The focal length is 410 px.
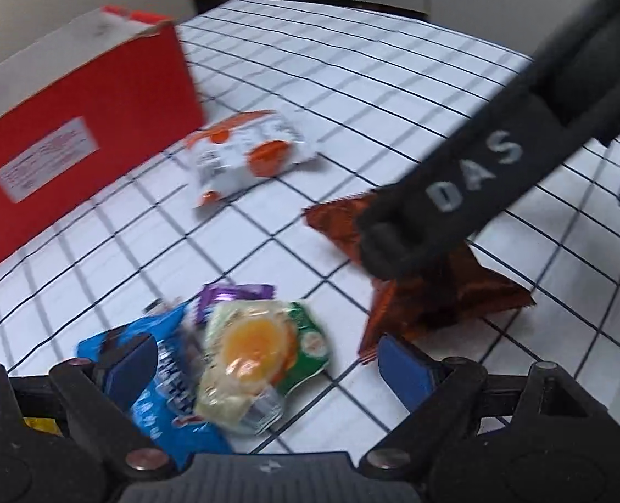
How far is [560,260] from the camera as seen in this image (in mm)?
214

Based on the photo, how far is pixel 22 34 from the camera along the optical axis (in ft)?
2.710

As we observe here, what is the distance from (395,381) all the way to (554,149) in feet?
0.275

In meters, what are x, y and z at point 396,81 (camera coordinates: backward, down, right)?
(-0.357, -0.158, 0.084)

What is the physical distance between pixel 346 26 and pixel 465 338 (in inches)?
16.50

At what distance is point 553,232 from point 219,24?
52.8 centimetres

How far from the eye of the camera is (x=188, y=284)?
24.0 centimetres

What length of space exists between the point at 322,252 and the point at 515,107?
6.31 inches

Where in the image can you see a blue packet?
(163, 384)

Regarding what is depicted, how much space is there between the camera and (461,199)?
0.355 feet

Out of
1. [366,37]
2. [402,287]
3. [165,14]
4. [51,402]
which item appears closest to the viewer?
[51,402]

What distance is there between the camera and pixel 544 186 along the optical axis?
0.252 m

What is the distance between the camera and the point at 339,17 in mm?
485

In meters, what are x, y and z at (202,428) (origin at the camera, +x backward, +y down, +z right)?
(-0.166, 0.079, -0.046)

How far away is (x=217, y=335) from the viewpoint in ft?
0.606

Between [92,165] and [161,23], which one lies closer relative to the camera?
[161,23]

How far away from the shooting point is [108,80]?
0.857 ft

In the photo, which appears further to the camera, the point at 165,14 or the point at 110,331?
the point at 165,14
